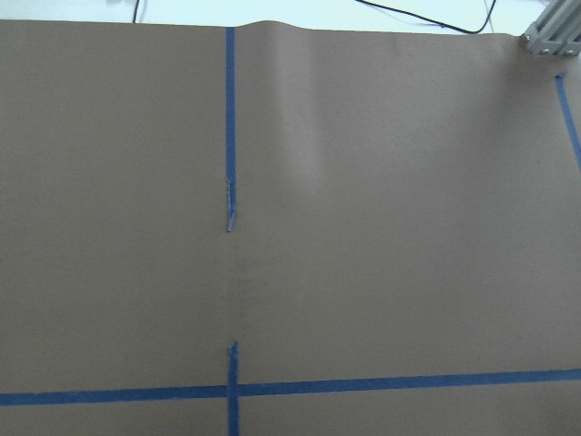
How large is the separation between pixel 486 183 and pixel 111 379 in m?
0.417

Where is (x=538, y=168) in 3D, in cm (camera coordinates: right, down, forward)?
(27.4, -5.5, 47.4)

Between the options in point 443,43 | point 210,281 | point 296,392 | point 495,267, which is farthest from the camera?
point 443,43

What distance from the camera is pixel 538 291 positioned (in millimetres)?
428

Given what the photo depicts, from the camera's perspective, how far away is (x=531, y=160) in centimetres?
47.7

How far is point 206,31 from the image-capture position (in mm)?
502

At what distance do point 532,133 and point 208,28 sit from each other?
39.3cm

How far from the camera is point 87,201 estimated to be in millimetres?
422

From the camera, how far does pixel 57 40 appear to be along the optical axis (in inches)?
19.00

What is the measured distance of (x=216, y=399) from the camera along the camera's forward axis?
37.3 cm

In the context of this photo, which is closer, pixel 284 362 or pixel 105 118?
pixel 284 362

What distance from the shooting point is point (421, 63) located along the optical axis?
0.511 meters

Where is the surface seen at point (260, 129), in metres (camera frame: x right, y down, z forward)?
(-0.032, -0.095, 0.464)

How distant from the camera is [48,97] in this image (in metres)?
0.457

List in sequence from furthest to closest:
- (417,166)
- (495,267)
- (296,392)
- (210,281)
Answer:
(417,166)
(495,267)
(210,281)
(296,392)

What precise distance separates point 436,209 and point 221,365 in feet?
0.868

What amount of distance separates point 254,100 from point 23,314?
308 mm

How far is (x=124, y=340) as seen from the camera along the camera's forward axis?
0.382m

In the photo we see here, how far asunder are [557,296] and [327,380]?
24.7 centimetres

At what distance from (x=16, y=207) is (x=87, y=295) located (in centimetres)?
11.5

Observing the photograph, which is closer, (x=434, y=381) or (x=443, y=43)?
(x=434, y=381)

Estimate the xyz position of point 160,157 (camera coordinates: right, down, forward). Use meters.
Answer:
(-0.134, -0.062, 0.444)

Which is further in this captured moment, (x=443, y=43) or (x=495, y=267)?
(x=443, y=43)
